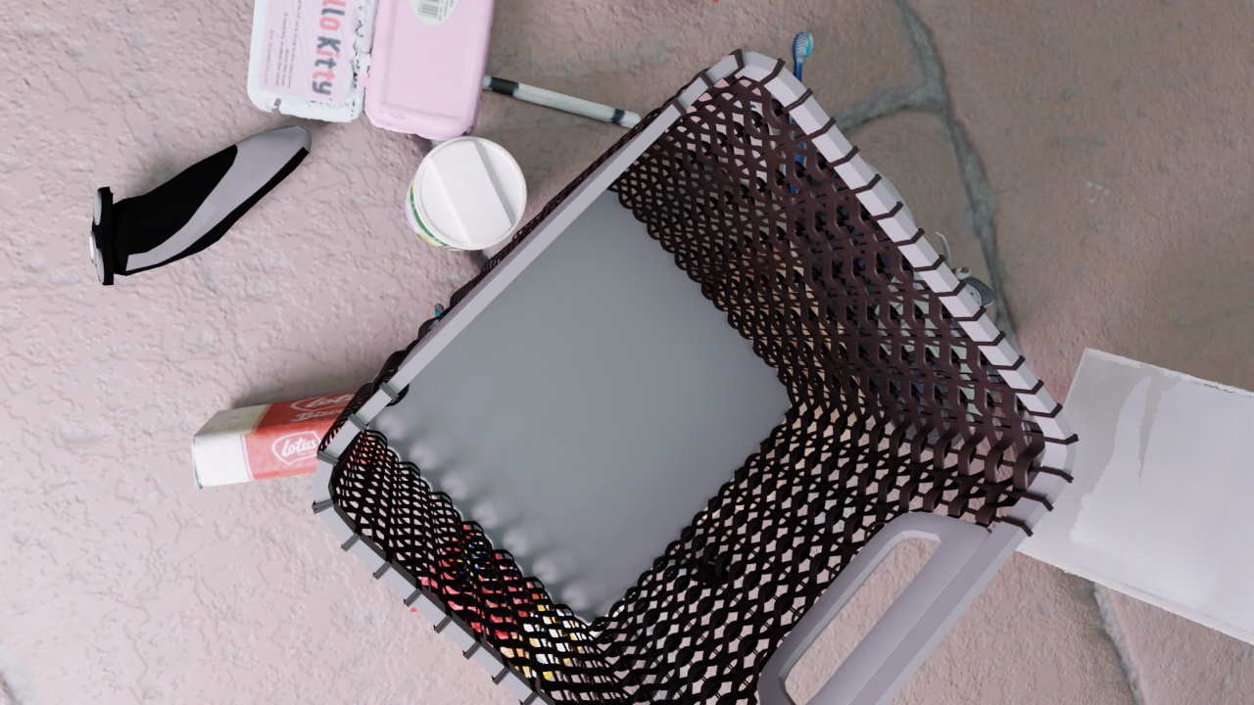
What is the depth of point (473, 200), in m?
0.555
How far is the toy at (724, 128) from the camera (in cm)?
67.4
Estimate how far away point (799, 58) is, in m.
0.699
